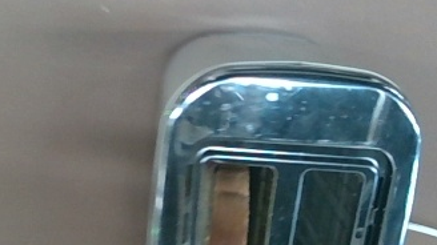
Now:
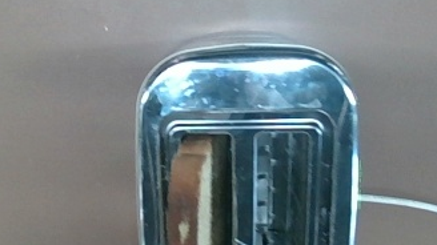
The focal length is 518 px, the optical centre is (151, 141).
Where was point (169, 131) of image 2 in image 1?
[201, 157]
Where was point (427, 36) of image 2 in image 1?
out of view
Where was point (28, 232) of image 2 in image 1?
out of view
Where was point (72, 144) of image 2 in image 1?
[53, 138]
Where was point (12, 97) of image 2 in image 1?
out of view
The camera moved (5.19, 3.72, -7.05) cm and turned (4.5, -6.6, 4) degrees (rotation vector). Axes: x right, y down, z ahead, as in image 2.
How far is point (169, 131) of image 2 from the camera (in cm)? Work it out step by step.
Same point in image 1: (201, 157)
Lens distortion: small
With the camera's turn undone = (201, 157) rotated by (-4.5, 6.6, -4) degrees = (265, 193)
Disparity in x = 265 - 169 = 96 px
Pixels from centre = 265 - 151 = 114 px
Depth = (focal length * move right - pixels from centre * move ahead) / disparity = (518 * 5.19 - 114 * (-7.05)) / 96 = (2688.42 - (-803.7)) / 96 = 3492.12 / 96 = 36.4 cm
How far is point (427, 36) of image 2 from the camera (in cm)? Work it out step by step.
Same point in image 1: out of view, so can't triangulate
Depth by eye ≈ 49.5 cm
